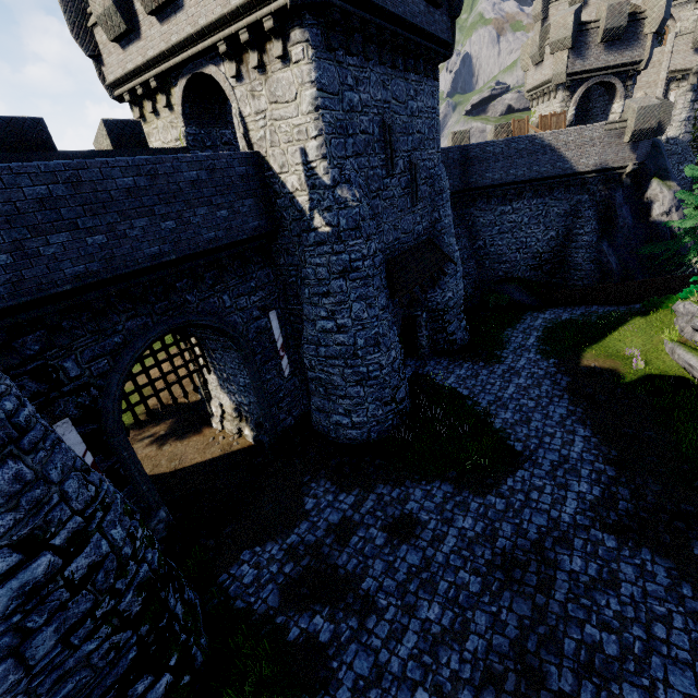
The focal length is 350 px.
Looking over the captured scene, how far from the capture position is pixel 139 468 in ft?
33.8

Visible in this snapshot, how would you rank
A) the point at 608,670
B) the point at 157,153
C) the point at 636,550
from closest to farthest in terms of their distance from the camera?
the point at 608,670
the point at 636,550
the point at 157,153

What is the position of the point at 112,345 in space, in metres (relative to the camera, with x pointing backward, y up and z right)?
(-9.45, 0.10, -6.40)

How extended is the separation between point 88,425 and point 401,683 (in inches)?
382

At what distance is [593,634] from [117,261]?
14.0 meters

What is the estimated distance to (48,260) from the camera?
7.71 meters

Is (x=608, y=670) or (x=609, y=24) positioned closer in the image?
(x=608, y=670)

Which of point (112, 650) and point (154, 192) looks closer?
point (112, 650)

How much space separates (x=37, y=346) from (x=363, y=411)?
1010cm

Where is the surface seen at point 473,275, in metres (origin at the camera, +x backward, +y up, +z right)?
(-25.03, 5.28, 8.96)

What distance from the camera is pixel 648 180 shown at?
2350 cm

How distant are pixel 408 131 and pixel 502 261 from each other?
47.3 ft

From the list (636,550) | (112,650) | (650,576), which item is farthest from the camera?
(636,550)

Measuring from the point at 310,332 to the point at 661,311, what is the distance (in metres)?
18.1

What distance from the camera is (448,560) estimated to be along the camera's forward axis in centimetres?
966

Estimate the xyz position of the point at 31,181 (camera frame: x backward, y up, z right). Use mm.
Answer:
(-7297, 3500, -6647)

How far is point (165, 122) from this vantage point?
543 inches

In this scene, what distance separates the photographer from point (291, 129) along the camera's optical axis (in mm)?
10891

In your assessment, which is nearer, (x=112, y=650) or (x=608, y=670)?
(x=112, y=650)

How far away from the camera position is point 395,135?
13.7 metres

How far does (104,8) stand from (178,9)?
10.4 ft

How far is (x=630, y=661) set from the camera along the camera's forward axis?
705cm

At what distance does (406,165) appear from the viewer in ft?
48.6
